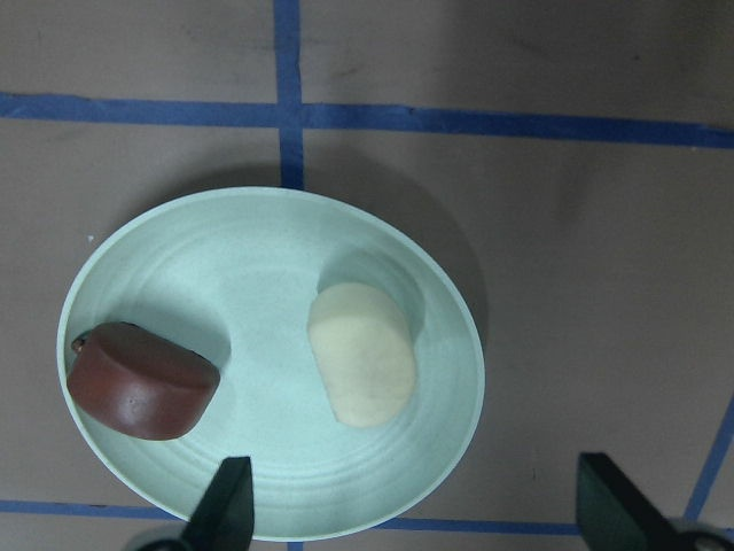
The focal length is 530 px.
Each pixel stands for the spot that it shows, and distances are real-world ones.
[INFO] direct distance pixel x=453, y=396–pixel x=90, y=277: 17.6 centimetres
[INFO] spatial distance pixel x=545, y=504 to pixel x=467, y=144: 21.9 centimetres
[INFO] distance from pixel x=462, y=44 to pixel x=234, y=118: 9.8 centimetres
[INFO] proximity winner pixel x=453, y=396 vs pixel x=90, y=277: pixel x=90, y=277
[INFO] farther item, pixel x=545, y=504 vs pixel x=467, y=144: pixel x=545, y=504
[INFO] range to pixel x=234, y=118: 22.4 centimetres
[INFO] pixel x=451, y=95 distance from viewpoint: 21.9 centimetres
[INFO] pixel x=462, y=44 z distance from camera: 21.1 centimetres
